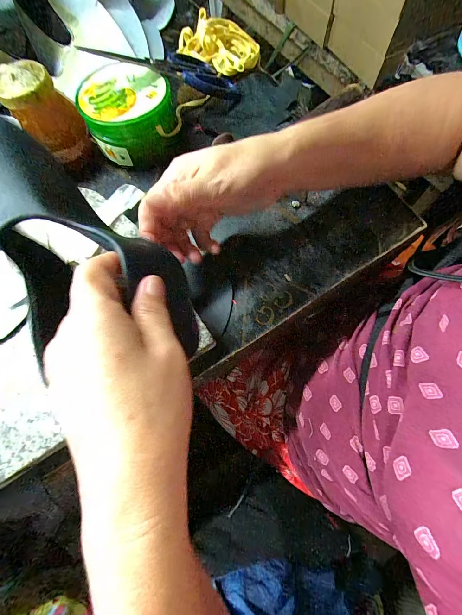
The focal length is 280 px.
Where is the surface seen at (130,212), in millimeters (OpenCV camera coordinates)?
(-113, -106, 312)

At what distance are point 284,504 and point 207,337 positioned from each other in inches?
12.53

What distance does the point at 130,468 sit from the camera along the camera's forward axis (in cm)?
11.2

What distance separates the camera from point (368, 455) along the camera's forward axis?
26.4 centimetres

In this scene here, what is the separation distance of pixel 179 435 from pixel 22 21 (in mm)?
561

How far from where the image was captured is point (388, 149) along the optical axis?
9.78 inches

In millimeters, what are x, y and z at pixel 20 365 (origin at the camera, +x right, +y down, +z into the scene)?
(-192, 53, 254)

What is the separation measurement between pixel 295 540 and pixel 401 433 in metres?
0.275

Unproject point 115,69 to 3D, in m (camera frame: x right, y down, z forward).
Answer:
(-0.126, -0.261, 0.306)

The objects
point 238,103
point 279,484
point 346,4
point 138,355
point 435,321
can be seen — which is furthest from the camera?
point 346,4

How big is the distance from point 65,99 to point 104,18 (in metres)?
0.184

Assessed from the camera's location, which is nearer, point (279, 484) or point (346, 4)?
point (279, 484)

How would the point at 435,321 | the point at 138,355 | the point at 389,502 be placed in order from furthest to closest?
1. the point at 435,321
2. the point at 389,502
3. the point at 138,355

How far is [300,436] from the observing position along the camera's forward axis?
1.134ft

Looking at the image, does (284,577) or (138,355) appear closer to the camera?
(138,355)

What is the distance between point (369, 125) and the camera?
234 mm

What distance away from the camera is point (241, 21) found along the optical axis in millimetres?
1112

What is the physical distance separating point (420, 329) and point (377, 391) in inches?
2.62

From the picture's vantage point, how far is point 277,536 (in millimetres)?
374

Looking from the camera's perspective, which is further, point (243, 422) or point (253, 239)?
point (243, 422)

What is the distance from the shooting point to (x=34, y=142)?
21.7 cm

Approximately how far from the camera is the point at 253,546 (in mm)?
358

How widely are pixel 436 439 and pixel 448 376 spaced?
54 mm
